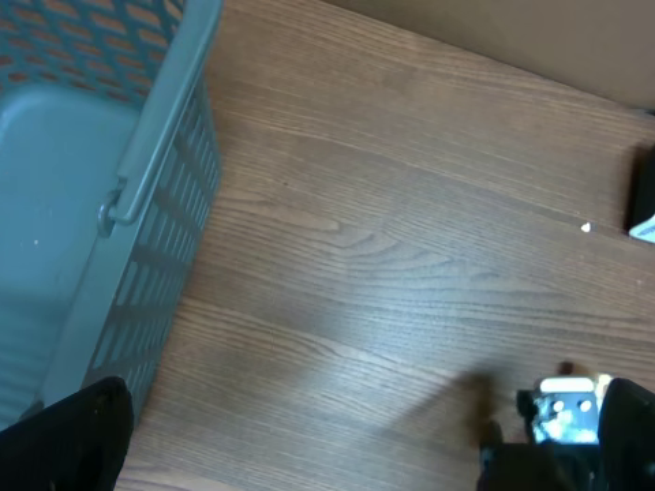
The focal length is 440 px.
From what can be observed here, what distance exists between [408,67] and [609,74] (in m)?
0.235

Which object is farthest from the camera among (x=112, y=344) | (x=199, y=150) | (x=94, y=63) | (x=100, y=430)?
(x=94, y=63)

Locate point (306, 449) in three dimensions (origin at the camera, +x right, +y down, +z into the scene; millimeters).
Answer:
(-21, 208, 452)

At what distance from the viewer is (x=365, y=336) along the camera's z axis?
0.472 m

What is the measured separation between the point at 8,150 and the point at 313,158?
1.036 ft

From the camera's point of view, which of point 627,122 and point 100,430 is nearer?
point 100,430

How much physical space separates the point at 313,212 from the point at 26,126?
12.38 inches

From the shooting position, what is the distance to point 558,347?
0.482 m

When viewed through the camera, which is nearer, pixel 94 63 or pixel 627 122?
pixel 94 63

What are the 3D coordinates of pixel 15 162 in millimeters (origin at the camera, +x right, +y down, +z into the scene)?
(-323, -86, 481)

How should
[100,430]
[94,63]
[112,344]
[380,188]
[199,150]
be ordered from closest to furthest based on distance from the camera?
[100,430] < [112,344] < [199,150] < [94,63] < [380,188]

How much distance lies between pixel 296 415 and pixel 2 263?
33.3 cm

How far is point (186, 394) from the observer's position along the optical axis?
17.85 inches

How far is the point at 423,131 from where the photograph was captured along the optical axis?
51.4cm

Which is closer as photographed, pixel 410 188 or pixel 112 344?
pixel 112 344

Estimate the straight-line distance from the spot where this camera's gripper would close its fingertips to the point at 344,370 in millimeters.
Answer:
383

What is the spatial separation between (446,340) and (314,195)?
21.5 centimetres

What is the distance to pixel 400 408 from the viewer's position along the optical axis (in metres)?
0.463

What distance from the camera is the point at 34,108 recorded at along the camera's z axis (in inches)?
19.34

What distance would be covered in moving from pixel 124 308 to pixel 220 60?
0.343 metres

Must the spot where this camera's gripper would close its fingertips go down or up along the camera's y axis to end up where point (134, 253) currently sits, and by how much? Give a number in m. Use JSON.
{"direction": "up", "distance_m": 0.030}

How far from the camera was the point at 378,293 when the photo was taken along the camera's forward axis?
0.480m

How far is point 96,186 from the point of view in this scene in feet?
1.580

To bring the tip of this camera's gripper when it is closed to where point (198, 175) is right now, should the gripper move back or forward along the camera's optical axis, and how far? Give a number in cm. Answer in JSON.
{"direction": "forward", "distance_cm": 27.6}

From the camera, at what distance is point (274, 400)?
457 mm

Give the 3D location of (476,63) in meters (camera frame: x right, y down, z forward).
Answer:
(0.184, -0.224, 0.532)

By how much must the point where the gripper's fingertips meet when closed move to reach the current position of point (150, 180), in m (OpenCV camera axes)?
(-0.087, -0.064, 0.115)
